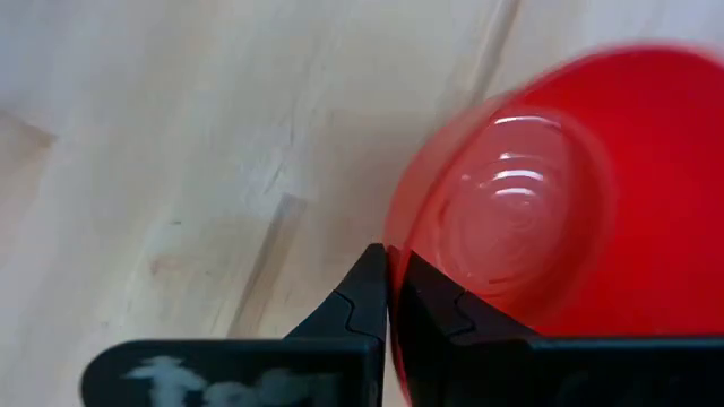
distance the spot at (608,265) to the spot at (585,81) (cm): 7.1
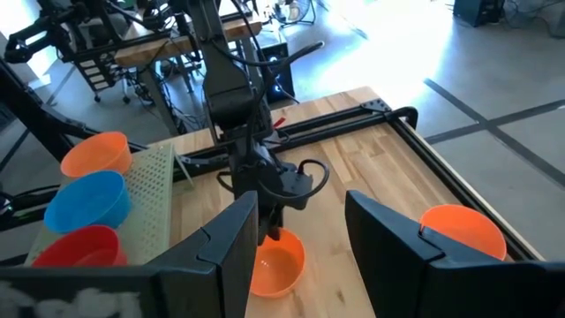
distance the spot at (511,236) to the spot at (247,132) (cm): 45.3
